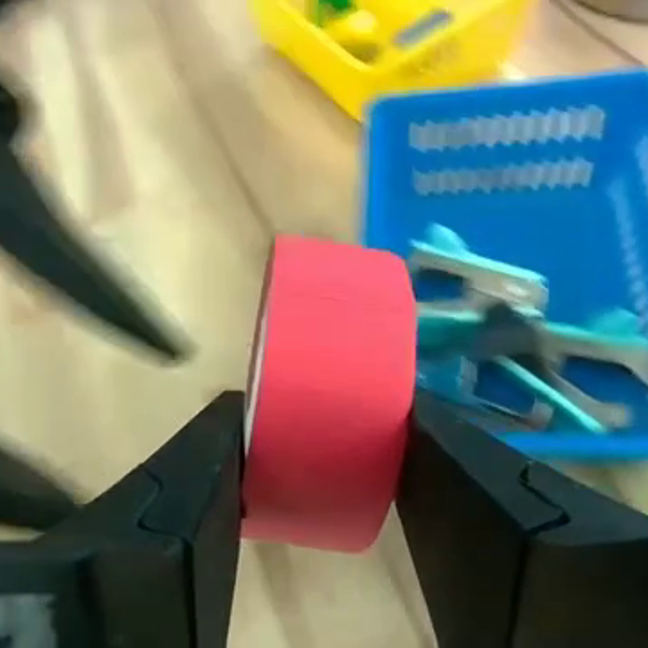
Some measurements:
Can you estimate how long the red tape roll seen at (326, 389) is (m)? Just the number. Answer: 0.054
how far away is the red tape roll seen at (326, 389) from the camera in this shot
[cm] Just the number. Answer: 9.0
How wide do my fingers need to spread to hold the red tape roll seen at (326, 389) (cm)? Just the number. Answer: 2.5
